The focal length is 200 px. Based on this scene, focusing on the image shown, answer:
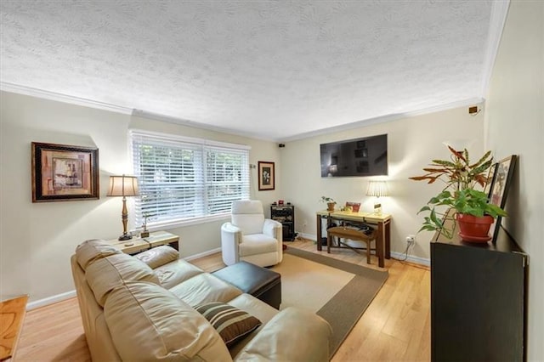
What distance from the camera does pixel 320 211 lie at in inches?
164

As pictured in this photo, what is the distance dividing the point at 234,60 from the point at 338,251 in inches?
133

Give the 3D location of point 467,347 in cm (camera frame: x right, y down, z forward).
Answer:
(98, 83, 101)

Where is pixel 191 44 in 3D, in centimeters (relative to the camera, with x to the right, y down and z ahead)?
(-59, -100, 147)

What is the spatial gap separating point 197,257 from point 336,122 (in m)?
3.35

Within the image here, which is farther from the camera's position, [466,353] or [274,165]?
[274,165]

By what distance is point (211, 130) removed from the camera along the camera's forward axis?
3.72 m

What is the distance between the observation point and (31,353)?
162 centimetres

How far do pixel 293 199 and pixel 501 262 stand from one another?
3.88 m

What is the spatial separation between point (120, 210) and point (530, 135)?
12.1 feet

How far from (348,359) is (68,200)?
323 cm

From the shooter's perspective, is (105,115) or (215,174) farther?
(215,174)

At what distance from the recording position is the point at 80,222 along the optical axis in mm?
2424

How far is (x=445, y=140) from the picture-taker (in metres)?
2.85

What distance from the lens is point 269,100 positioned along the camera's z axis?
2525mm

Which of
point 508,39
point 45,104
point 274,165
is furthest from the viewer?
point 274,165

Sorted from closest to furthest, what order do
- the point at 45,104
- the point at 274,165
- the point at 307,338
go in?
the point at 307,338 < the point at 45,104 < the point at 274,165

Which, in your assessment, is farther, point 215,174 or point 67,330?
point 215,174

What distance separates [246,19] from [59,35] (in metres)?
1.27

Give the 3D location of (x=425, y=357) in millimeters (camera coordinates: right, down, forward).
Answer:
(1151, 1323, 1513)

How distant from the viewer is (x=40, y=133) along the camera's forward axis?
2.20m

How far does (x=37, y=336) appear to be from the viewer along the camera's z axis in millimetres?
1785

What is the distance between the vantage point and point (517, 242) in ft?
3.33
